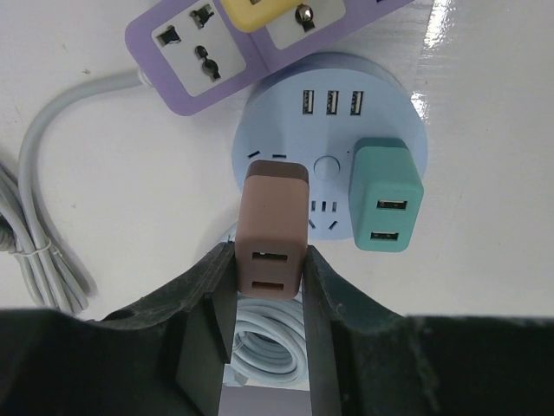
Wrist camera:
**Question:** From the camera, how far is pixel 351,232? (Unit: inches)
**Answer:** Around 8.6 inches

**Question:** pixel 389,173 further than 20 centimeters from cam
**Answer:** No

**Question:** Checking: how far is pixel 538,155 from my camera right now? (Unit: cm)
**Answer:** Around 20.4 centimeters

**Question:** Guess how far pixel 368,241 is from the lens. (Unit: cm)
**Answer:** Around 16.1 centimeters

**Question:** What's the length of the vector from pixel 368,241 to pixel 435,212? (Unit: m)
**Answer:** Around 0.102 meters

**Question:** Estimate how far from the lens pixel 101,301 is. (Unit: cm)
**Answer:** Around 33.6 centimeters

